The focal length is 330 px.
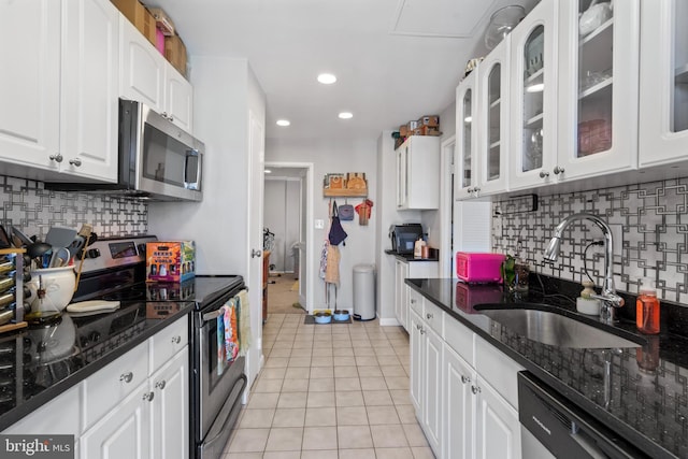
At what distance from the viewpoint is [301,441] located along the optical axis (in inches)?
73.2

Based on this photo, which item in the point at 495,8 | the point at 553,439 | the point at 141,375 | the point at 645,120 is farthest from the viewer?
the point at 495,8

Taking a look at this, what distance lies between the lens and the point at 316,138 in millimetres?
4289

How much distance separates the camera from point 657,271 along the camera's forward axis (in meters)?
1.18

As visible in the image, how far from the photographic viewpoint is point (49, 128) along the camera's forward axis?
3.66 feet

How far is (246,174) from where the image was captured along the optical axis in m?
2.27

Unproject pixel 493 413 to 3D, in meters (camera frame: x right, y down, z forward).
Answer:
(0.49, 0.60, 1.08)

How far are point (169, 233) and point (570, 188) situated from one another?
2.34 m

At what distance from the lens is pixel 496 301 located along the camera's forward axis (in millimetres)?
1532

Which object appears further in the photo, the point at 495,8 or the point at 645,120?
the point at 495,8

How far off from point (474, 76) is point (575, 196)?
32.7 inches

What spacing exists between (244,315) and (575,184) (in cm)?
181

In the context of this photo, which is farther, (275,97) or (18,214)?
(275,97)

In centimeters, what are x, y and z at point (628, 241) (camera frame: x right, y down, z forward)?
(111, 5, 129)

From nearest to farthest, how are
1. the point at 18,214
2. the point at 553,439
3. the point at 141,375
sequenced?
1. the point at 553,439
2. the point at 141,375
3. the point at 18,214

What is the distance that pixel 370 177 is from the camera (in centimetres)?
437

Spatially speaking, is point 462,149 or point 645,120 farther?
point 462,149

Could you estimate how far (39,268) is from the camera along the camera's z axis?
1.24 m

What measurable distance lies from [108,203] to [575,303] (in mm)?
2476

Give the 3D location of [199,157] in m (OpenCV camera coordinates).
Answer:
(-0.93, -0.47, 2.13)

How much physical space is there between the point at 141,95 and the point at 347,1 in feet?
3.75

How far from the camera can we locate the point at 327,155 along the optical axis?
4.34 m

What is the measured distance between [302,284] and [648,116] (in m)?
4.25
